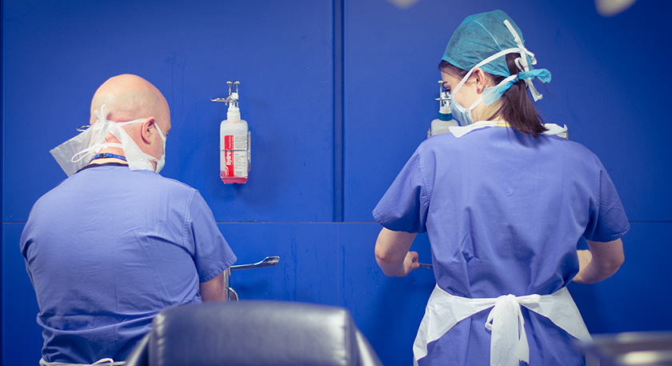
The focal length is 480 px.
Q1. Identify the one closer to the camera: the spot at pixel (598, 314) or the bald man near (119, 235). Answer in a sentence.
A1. Between the spot at pixel (598, 314) and the bald man near (119, 235), the one more in the foreground is the bald man near (119, 235).

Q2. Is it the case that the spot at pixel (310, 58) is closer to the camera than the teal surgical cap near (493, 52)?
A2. no

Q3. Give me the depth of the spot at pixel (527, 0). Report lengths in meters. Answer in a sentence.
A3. The z-distance from the camera to the spot at pixel (527, 0) is 1.539 m.

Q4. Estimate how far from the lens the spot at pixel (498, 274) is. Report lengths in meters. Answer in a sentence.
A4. Measured from the camera, the spot at pixel (498, 274) is 1.053 m away.

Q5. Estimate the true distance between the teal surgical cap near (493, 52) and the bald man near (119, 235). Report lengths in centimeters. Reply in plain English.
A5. Straight-line distance, the teal surgical cap near (493, 52) to the bald man near (119, 235): 95.8 cm.

